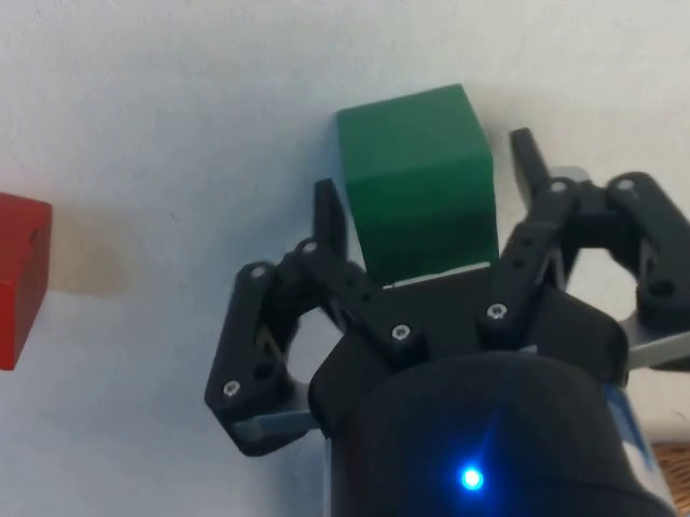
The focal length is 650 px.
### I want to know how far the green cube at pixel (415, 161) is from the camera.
About 21.0 centimetres from the camera.

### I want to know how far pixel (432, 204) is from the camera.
About 21.4 centimetres from the camera.

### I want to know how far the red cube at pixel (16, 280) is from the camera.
About 23.3 centimetres from the camera.

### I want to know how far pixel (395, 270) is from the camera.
About 23.0 centimetres from the camera.

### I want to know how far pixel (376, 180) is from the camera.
About 20.9 centimetres from the camera.

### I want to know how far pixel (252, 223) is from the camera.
About 28.2 centimetres from the camera.

